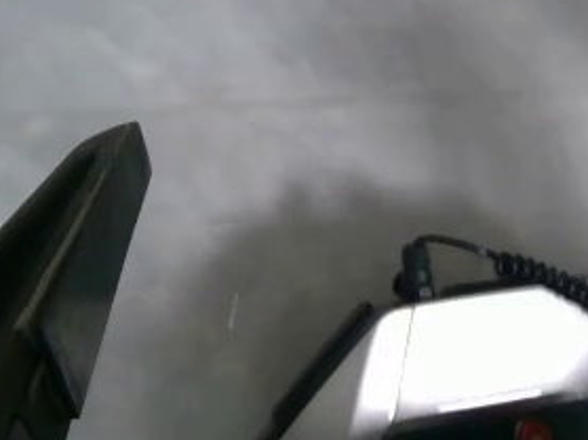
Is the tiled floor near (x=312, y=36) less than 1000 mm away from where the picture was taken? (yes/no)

Yes.

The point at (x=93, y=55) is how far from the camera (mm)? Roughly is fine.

~754 mm.

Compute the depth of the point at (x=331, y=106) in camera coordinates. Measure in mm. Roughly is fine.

~786 mm.

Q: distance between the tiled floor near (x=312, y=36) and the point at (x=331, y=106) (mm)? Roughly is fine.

~84 mm.

